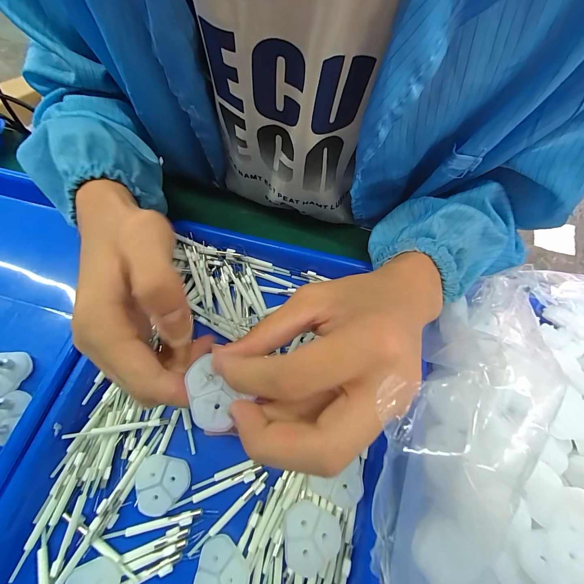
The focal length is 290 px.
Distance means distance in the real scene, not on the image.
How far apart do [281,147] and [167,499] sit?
0.889 ft

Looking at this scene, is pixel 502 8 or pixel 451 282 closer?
pixel 502 8

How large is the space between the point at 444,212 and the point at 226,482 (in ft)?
0.832

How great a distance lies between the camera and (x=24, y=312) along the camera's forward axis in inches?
10.68

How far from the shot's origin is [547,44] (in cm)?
15.1

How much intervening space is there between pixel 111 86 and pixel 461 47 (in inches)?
10.92

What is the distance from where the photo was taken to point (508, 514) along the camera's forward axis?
175mm

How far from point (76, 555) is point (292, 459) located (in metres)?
0.199

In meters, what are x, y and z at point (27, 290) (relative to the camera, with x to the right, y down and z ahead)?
(-0.257, -0.001, 0.285)

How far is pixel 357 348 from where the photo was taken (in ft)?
0.416

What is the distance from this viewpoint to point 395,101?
6.48 inches

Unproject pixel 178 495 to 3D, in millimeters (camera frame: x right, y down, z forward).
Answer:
(-82, 146, 211)

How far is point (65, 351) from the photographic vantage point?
23.1 centimetres

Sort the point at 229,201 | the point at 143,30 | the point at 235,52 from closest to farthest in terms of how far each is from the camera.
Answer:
the point at 235,52 < the point at 143,30 < the point at 229,201

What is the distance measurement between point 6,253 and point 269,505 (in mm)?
354

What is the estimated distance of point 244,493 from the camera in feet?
0.696

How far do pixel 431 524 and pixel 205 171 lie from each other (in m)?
0.370

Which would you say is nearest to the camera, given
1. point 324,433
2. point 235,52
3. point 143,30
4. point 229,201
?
point 324,433

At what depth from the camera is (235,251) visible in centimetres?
28.5

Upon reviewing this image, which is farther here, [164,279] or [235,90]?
[235,90]

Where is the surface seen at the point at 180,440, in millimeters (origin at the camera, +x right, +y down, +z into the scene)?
(-87, 116, 230)

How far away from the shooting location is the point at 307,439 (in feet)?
0.374

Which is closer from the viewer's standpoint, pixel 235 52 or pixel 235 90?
pixel 235 52
